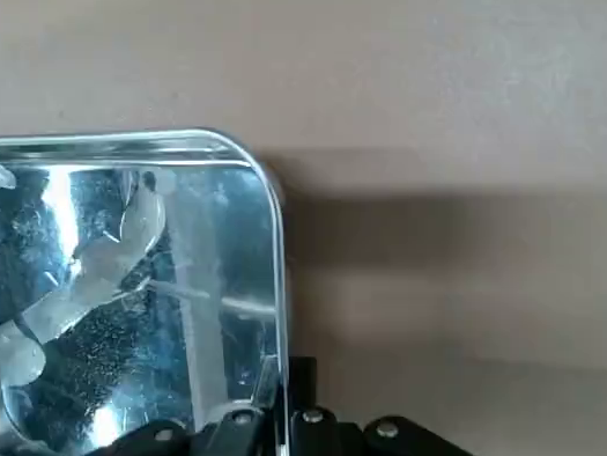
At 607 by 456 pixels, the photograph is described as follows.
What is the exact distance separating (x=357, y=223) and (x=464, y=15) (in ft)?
0.27

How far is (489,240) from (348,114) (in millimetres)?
69

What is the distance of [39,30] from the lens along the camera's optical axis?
0.22 m

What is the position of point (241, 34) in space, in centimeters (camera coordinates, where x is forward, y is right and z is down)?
(17.9, -2.5, -7.8)

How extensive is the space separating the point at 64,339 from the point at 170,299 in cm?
7.4

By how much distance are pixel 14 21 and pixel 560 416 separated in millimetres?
296

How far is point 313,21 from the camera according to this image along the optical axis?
16.7cm

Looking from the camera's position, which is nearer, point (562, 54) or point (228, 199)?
point (562, 54)

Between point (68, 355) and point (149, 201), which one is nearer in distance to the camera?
point (149, 201)

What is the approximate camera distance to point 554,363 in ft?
0.51

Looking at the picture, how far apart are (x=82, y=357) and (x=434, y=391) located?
0.17 metres

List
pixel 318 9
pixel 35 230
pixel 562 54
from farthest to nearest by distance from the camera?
pixel 35 230
pixel 318 9
pixel 562 54

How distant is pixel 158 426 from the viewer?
0.351 feet

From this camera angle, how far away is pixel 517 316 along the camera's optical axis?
0.515 ft

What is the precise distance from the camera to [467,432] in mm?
170

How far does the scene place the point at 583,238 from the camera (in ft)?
0.48

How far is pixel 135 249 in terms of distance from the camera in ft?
0.68

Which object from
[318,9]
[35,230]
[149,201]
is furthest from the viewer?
[35,230]

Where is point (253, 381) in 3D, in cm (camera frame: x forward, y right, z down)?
(19.8, -2.2, 6.7)

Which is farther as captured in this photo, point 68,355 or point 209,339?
point 68,355

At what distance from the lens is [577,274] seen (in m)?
0.15

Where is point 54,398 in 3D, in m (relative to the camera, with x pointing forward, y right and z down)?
(0.243, -0.133, 0.091)
